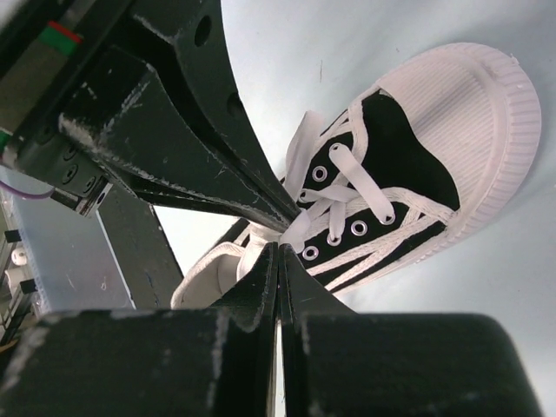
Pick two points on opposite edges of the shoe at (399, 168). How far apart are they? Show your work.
Physical size: about 22.5 cm
Edge pixels: (179, 285), (536, 96)
Size in the image = sqrt((536 - 179)^2 + (285 - 96)^2) = 404 px
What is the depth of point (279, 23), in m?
0.26
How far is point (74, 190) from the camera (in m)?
0.10
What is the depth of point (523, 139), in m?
0.15
